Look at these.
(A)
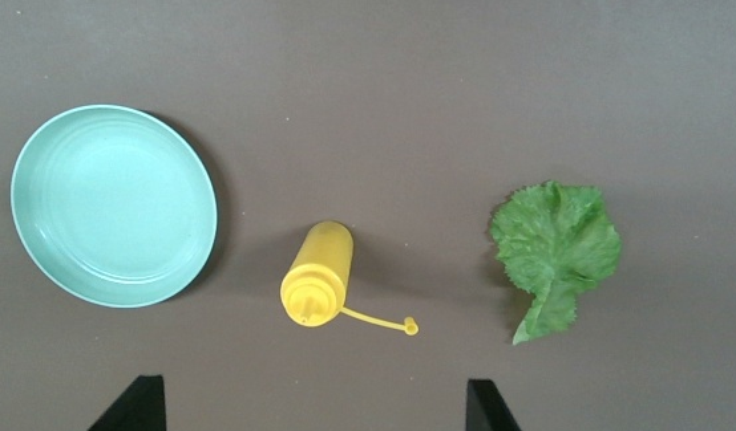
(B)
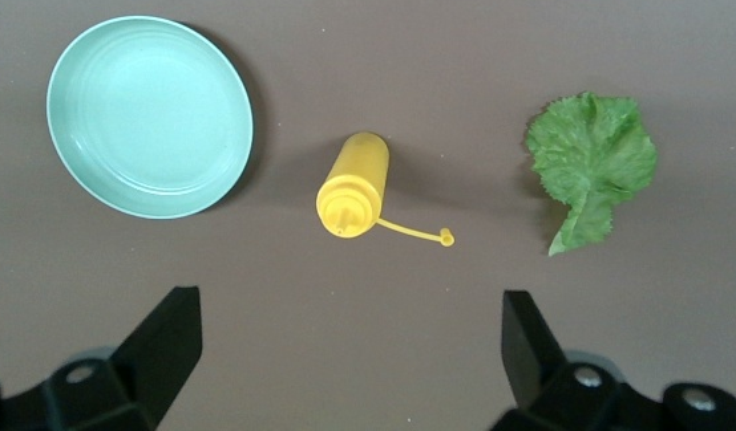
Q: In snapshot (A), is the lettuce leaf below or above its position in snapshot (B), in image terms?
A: below
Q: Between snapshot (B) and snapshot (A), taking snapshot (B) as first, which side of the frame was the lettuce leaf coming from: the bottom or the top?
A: the top
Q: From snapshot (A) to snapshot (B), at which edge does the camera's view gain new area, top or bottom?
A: bottom
